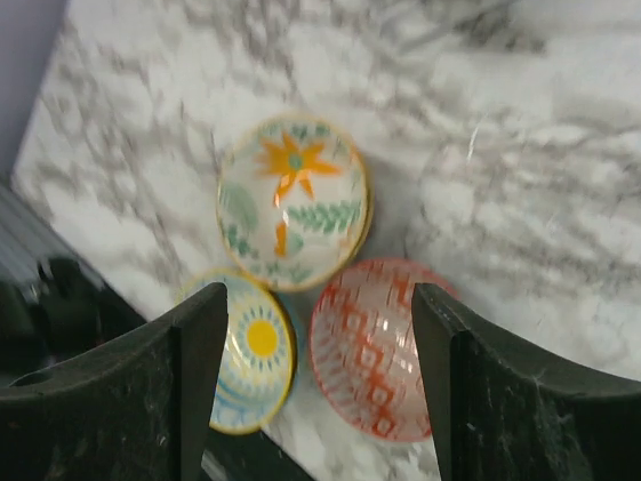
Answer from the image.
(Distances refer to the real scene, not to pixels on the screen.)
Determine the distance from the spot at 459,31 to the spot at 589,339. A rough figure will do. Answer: roughly 234 millimetres
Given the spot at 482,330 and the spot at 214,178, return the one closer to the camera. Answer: the spot at 482,330
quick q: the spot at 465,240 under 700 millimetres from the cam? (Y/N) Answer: Y
